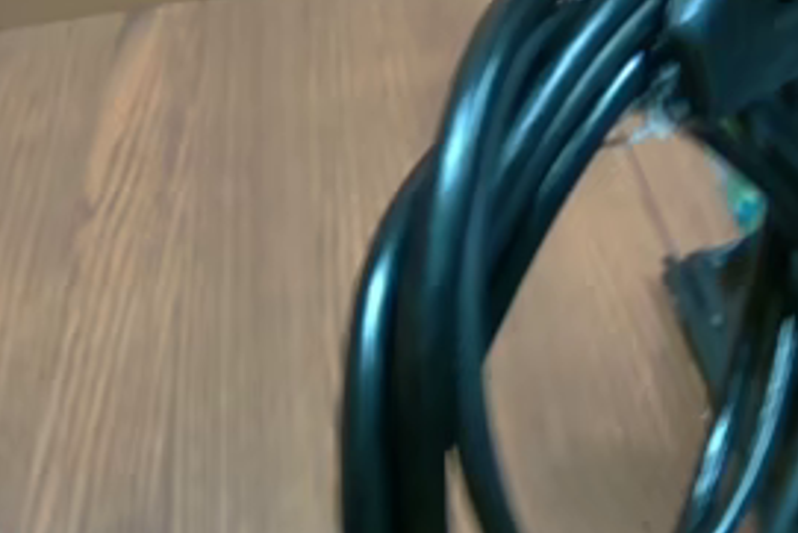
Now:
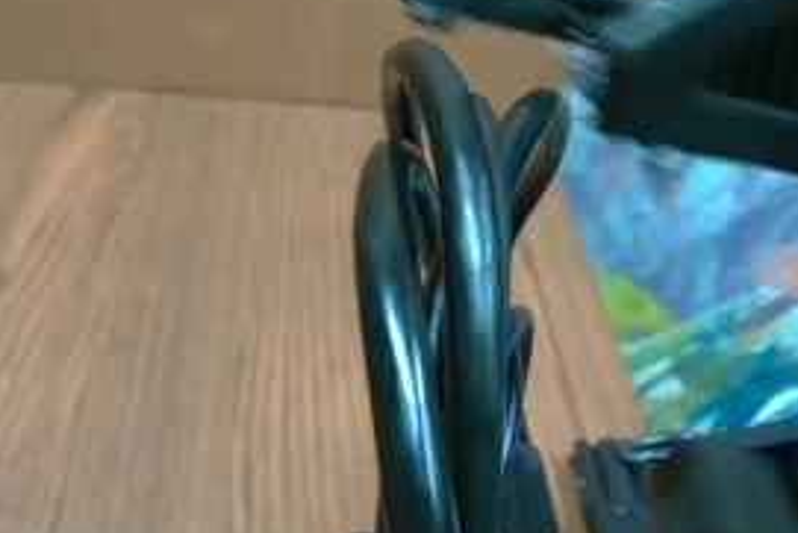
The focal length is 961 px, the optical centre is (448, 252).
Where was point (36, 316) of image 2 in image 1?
[125, 237]
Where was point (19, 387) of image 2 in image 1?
[119, 305]
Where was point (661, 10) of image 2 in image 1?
moved
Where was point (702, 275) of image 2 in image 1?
out of view
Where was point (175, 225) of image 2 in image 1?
[239, 124]
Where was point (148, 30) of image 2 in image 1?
out of view
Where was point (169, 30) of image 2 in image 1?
out of view
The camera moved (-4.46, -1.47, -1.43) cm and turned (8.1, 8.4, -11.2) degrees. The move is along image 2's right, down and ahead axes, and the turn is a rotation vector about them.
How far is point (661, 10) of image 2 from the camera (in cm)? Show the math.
Same point in image 1: it moved, so can't triangulate
Depth by eye: about 13.1 cm
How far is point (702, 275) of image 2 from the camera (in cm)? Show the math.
Same point in image 1: out of view, so can't triangulate
Depth by eye: about 113.8 cm
